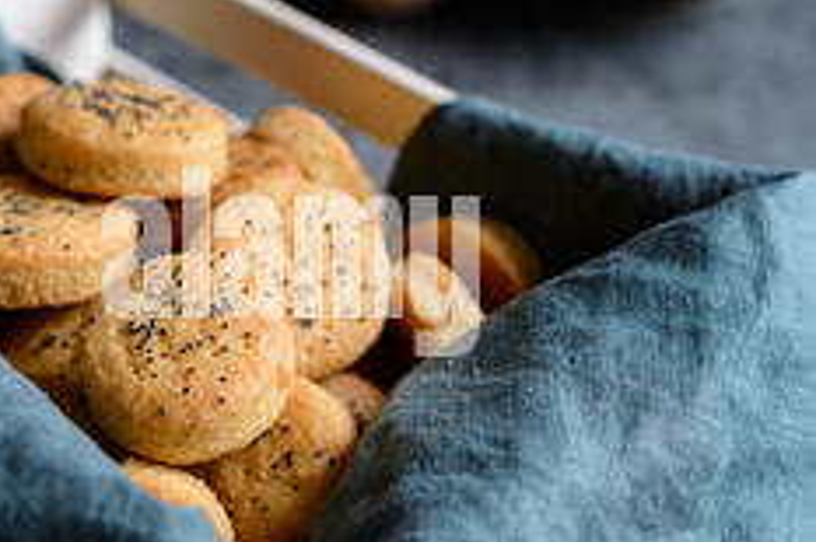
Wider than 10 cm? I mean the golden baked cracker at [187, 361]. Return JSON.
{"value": false}
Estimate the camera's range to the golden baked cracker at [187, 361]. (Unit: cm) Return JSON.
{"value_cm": 61.3}
